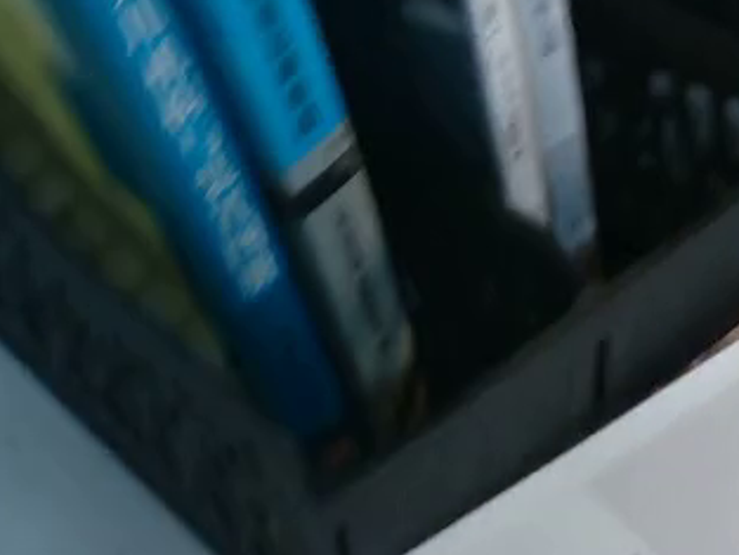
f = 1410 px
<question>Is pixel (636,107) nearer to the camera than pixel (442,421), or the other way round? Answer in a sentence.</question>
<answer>The nearer one is pixel (442,421).</answer>
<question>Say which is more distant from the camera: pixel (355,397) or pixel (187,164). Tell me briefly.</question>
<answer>Farther: pixel (355,397)</answer>
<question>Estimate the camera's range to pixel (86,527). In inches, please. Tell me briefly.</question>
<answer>16.5 inches from the camera.</answer>
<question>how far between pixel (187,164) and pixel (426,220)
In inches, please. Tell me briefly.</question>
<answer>Roughly 3.8 inches in a straight line.</answer>
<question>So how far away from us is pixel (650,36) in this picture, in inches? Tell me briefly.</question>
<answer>Roughly 15.6 inches from the viewpoint.</answer>
